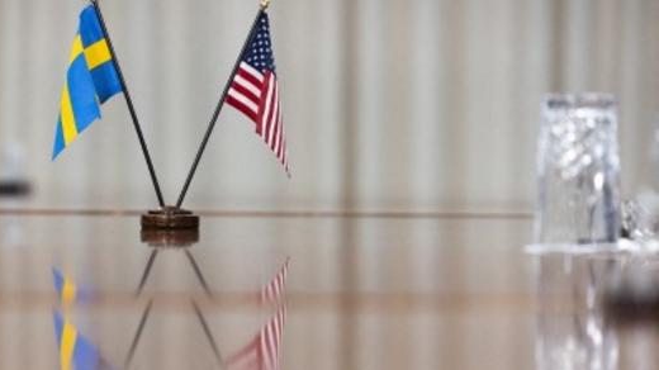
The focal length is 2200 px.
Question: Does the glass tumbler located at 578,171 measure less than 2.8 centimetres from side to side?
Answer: nope

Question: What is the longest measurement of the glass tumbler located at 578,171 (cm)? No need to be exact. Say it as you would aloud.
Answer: thirteen centimetres

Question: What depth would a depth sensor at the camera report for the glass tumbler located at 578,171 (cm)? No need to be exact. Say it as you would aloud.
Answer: one hundred eighty-six centimetres

